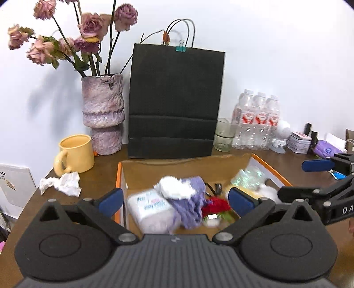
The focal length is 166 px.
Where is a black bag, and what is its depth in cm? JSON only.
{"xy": [176, 102], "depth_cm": 44.4}
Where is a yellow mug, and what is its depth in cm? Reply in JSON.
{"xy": [75, 154], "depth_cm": 36.4}
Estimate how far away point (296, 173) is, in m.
0.465
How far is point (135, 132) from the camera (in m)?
0.460
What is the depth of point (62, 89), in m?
0.479
